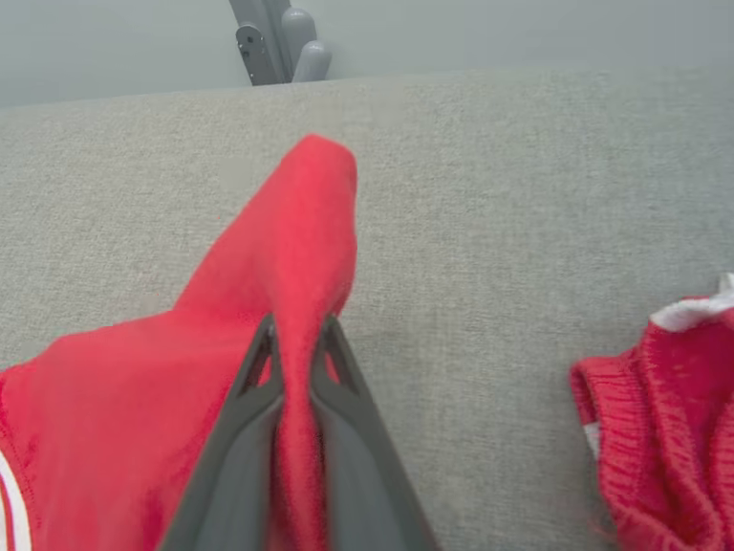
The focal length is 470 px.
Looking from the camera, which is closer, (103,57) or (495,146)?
(495,146)

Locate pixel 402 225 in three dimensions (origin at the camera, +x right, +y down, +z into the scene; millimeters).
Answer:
(17, -25, 247)

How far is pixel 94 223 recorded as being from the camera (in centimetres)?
26.4

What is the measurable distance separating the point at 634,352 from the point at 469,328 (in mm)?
61

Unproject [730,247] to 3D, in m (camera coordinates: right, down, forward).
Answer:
(0.160, -0.012, 0.235)

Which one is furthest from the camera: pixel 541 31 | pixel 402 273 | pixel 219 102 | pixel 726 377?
pixel 541 31

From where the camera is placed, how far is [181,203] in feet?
0.872

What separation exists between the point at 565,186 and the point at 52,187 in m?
0.310

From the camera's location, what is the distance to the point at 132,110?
32.2cm

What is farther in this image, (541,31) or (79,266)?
(541,31)

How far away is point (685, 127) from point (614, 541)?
210mm

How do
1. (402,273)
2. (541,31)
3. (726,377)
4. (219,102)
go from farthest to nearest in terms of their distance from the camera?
(541,31) > (219,102) > (402,273) > (726,377)

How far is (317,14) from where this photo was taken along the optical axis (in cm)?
54.9

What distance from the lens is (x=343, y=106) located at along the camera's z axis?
1.000 ft

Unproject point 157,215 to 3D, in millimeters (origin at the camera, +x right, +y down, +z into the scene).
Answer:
(-124, -36, 263)

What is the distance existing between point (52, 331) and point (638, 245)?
0.982 ft

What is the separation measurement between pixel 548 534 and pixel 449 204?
0.152 meters

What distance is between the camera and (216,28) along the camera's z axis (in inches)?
21.98

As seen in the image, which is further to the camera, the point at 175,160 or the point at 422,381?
the point at 175,160

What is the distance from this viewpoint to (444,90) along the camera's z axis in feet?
1.000

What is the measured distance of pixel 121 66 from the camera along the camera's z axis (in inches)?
23.72

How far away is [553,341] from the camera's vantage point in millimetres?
217
